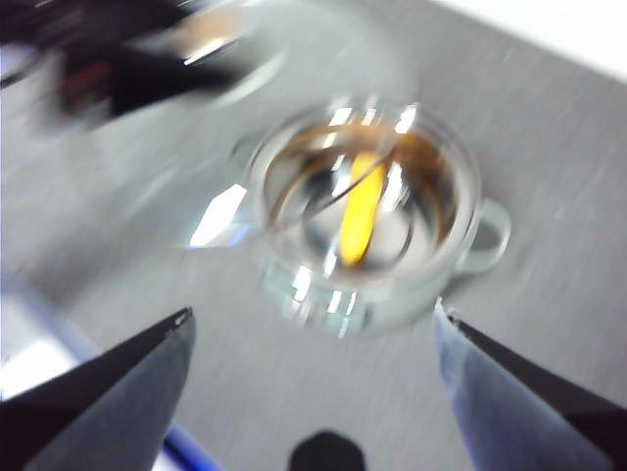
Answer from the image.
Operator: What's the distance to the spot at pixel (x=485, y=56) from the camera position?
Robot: about 700 mm
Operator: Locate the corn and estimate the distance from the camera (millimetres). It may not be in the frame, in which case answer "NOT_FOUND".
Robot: (x=360, y=207), 491 mm
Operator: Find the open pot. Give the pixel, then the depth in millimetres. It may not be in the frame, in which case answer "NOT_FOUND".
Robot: (x=372, y=222), 498 mm
